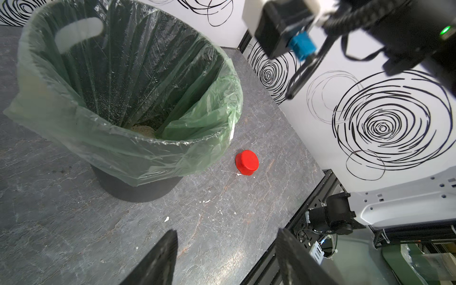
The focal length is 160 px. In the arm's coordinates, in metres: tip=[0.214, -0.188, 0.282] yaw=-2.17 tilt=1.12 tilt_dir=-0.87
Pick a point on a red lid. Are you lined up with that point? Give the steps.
Red lid: pixel (247, 163)
Going straight down, the gripper lands at: (156, 248)
Error right in the picture: about 0.204 m
Error up in the picture: about 0.199 m
Picture right, in the arm's axes = (cos(yaw), sin(yaw)) = (cos(-2.17), sin(-2.17)) = (-0.564, -0.826)
Picture up, in the arm's axes = (-sin(yaw), cos(yaw)) = (0.826, -0.564)
Move = error right * picture right + error up * picture up = 0.204 * (-0.564, -0.826) + 0.199 * (0.826, -0.564) = (0.049, -0.281) m
New position = tip + move = (0.214, -0.188) + (0.049, -0.281) = (0.263, -0.469) m
Distance to move = sqrt(0.049^2 + (-0.281)^2) = 0.285 m
Lined up (within 0.02 m)? 0.285 >= 0.02, so no
